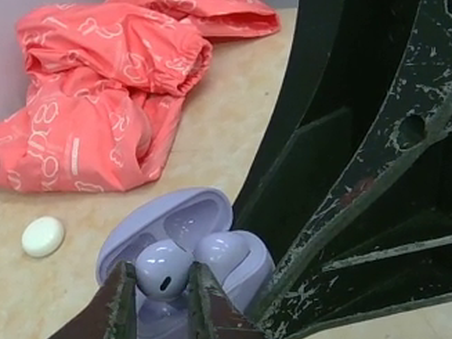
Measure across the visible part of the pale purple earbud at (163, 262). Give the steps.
Actual size ≈ 1.6 cm
Opposite edges: (154, 299), (170, 239)
Size in pixels = √((170 - 154)² + (299 - 239)²) = 62 px
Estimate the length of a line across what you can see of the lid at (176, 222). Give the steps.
Actual size ≈ 4.3 cm
Opposite edges: (99, 251), (229, 204)
Size in pixels = √((229 - 99)² + (251 - 204)²) = 138 px
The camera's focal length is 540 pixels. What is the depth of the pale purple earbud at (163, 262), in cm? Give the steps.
Distance from the camera = focal length · actual size / size in pixels = 540 · 1.6 / 62 = 13.9 cm
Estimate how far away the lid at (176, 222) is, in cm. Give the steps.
Distance from the camera = focal length · actual size / size in pixels = 540 · 4.3 / 138 = 16.8 cm
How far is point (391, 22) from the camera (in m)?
0.16
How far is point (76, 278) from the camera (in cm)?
54.9
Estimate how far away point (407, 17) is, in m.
0.15
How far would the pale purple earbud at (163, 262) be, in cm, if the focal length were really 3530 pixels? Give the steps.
Distance from the camera = focal length · actual size / size in pixels = 3530 · 1.6 / 62 = 91.1 cm
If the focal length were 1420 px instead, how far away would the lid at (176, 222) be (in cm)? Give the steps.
Distance from the camera = focal length · actual size / size in pixels = 1420 · 4.3 / 138 = 44.2 cm
